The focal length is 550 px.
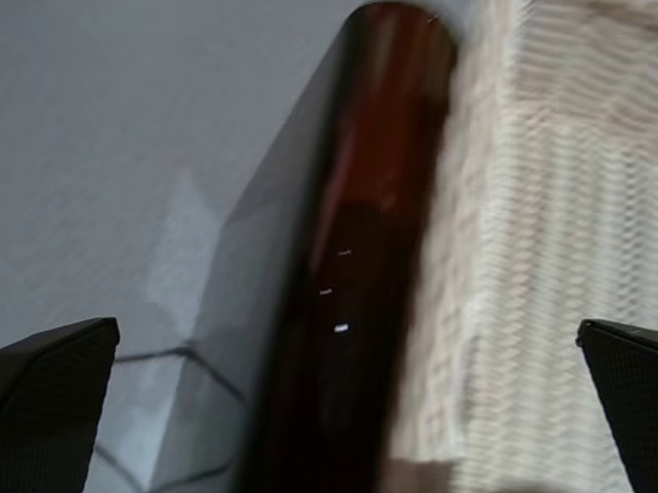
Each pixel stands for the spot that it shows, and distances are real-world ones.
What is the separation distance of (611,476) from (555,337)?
5.8 centimetres

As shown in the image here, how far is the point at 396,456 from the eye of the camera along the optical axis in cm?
13.8

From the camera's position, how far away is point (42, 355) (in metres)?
0.080

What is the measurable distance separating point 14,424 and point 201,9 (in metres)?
0.628

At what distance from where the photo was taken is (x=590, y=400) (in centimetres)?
22.0

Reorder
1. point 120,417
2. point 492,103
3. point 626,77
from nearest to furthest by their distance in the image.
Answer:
point 492,103 < point 626,77 < point 120,417

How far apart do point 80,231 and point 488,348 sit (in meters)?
0.447

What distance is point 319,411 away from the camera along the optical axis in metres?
0.184

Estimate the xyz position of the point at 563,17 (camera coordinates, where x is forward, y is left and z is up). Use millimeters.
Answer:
(210, -85, 83)

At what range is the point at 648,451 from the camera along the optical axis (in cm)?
8.9

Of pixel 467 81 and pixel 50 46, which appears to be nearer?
pixel 467 81

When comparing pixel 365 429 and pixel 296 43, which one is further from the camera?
pixel 296 43

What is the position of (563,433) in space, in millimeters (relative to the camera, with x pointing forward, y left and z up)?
(213, -91, -73)

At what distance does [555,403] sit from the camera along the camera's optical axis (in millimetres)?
215

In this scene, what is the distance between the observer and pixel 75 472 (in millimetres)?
88

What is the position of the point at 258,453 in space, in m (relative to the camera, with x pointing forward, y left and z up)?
(0.187, 0.025, -0.073)

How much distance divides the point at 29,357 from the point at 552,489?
19.7 centimetres

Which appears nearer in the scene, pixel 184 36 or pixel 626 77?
pixel 626 77

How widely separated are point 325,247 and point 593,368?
0.382 ft

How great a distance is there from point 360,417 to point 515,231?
10.0 cm

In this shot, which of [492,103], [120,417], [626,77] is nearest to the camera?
[492,103]

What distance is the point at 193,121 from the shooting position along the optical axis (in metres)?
0.582

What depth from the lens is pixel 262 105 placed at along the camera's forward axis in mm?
601
